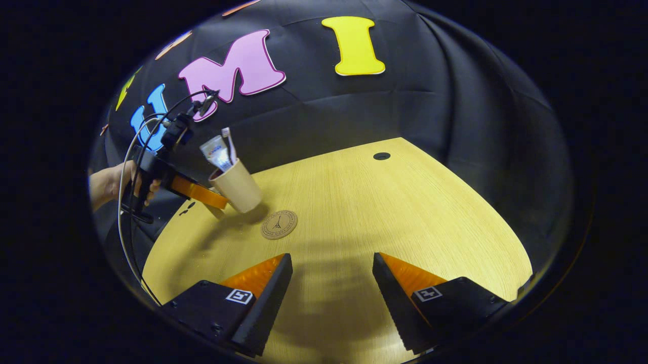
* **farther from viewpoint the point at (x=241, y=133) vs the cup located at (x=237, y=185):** the point at (x=241, y=133)
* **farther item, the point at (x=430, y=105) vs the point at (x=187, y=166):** the point at (x=187, y=166)
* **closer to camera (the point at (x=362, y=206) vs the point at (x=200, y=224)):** the point at (x=362, y=206)
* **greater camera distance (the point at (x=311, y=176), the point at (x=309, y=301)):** the point at (x=311, y=176)
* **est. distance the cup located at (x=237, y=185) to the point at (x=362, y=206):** 24 centimeters
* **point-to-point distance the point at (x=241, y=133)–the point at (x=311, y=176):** 31 centimeters
